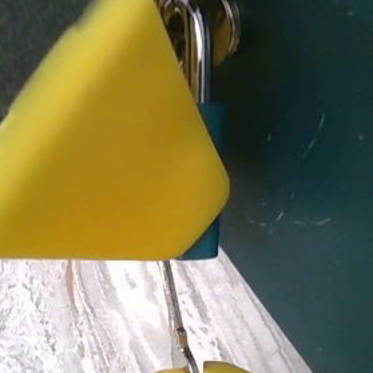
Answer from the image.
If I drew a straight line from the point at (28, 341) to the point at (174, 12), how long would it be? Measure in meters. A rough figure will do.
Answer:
approximately 0.13 m
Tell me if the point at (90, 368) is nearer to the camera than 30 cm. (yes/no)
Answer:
yes
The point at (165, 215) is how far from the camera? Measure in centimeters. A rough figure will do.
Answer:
approximately 7 cm
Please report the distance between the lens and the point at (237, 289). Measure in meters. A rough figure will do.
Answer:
approximately 0.17 m
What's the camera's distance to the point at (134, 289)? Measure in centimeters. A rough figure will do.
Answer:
approximately 18 cm
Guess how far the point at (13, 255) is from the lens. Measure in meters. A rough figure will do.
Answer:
approximately 0.06 m
